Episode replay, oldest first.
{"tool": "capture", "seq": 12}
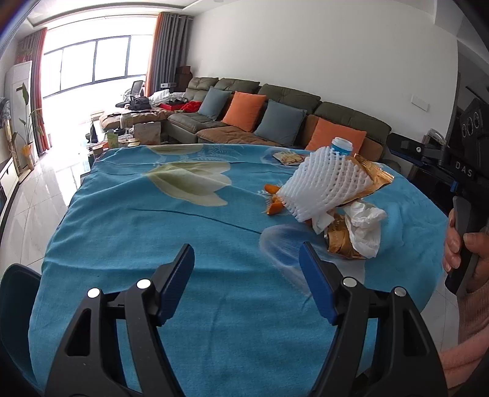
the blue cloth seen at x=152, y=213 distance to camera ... 214 millimetres
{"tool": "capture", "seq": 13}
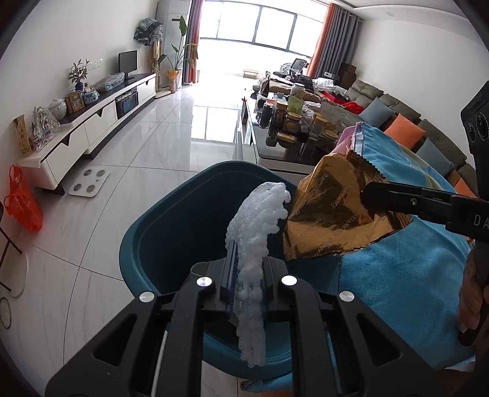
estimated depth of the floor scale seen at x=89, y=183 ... 961 millimetres
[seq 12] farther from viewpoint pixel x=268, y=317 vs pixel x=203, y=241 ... pixel x=203, y=241
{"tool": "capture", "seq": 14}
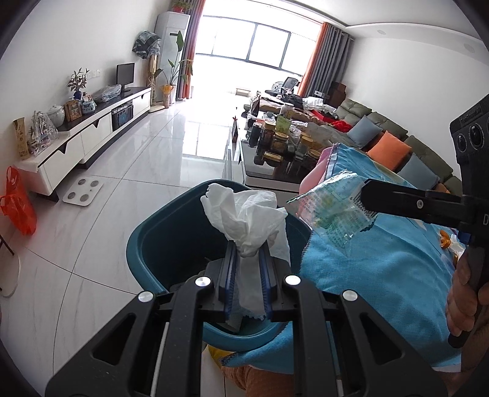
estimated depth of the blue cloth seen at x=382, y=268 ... 147 millimetres
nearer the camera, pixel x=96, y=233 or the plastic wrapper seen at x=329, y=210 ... the plastic wrapper seen at x=329, y=210
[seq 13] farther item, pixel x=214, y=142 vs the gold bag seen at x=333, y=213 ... pixel x=214, y=142
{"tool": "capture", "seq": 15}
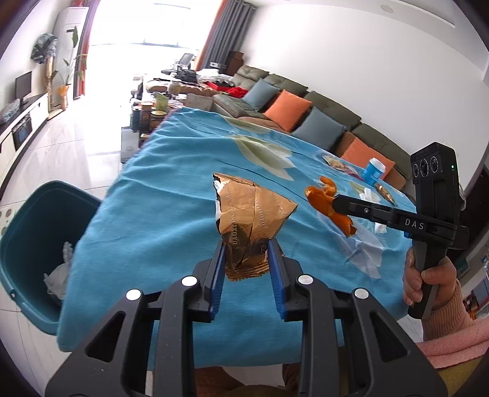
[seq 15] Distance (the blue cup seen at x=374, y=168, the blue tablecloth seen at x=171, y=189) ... 543 millimetres
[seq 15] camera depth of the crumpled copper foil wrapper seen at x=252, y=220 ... 126 millimetres
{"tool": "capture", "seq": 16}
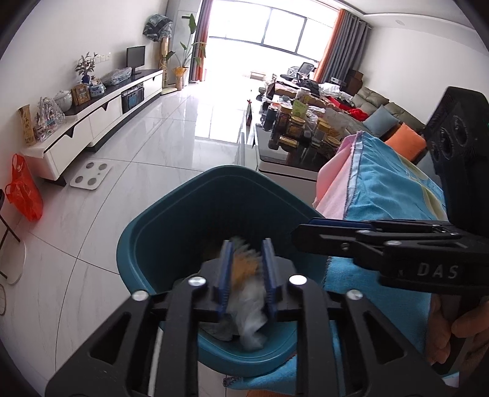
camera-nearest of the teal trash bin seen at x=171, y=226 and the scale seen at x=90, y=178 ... the teal trash bin
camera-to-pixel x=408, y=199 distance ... 226 millimetres
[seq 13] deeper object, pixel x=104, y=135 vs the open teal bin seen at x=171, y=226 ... pixel x=104, y=135
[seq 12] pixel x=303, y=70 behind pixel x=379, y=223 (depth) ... 1414 millimetres
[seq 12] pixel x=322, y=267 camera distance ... 85 millimetres
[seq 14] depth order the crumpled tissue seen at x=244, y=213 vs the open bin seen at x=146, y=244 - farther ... the open bin
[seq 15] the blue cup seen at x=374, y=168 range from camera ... 465 millimetres
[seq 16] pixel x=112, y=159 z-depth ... 1165 millimetres
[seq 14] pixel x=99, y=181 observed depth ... 1079 millimetres
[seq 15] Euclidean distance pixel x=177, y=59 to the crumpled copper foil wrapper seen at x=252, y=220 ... 4808 millimetres
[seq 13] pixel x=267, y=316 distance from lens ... 66 millimetres
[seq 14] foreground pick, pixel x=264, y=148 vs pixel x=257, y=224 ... pixel x=257, y=224
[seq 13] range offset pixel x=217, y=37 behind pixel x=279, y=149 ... 2397 millimetres
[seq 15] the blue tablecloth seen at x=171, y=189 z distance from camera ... 200 millimetres
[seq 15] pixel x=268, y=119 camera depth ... 1899 millimetres
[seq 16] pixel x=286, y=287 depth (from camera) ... 73 millimetres
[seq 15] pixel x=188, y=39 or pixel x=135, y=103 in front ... pixel x=135, y=103
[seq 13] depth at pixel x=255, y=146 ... 856 millimetres
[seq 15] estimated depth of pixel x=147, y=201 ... 174 millimetres
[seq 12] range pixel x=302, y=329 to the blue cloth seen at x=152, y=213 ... 209 millimetres
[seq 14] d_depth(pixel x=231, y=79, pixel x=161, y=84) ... 1640 millimetres
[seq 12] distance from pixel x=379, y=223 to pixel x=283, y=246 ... 124 millimetres
